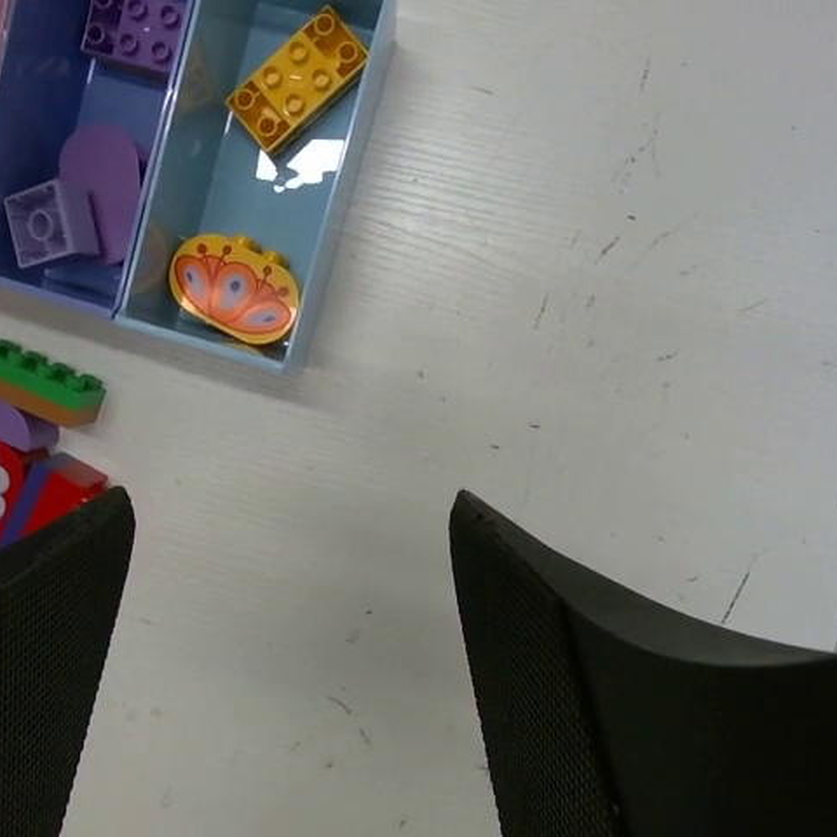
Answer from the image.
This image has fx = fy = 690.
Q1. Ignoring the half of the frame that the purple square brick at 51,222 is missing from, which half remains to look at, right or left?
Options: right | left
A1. left

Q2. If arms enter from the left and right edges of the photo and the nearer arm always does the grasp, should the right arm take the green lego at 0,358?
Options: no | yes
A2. no

